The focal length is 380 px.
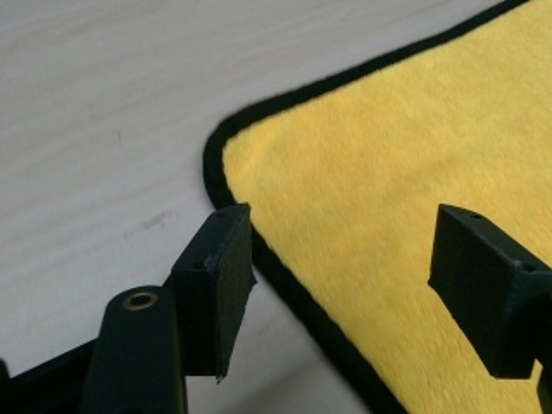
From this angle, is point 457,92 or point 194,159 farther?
point 457,92

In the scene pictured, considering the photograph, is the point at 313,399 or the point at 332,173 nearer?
the point at 313,399

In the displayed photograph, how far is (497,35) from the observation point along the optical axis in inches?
9.91

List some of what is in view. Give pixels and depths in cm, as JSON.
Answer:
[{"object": "cloth", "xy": [497, 156], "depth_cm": 19.2}]

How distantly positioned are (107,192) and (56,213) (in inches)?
0.86

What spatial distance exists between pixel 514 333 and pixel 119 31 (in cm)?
25.6

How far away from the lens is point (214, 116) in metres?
0.201

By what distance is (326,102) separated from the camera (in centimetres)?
20.9

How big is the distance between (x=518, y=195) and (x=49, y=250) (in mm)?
216

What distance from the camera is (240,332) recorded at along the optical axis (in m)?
0.144

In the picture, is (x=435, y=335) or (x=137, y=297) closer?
(x=137, y=297)

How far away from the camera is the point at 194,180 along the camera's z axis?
18.0cm

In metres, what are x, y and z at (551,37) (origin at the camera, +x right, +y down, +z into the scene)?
(0.200, -0.124, 0.253)

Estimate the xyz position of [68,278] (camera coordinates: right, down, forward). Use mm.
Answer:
(-81, 28, 154)

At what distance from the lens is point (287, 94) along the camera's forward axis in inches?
8.33

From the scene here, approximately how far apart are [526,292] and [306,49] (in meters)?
0.208

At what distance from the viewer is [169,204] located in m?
0.173

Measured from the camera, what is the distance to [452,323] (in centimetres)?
14.5
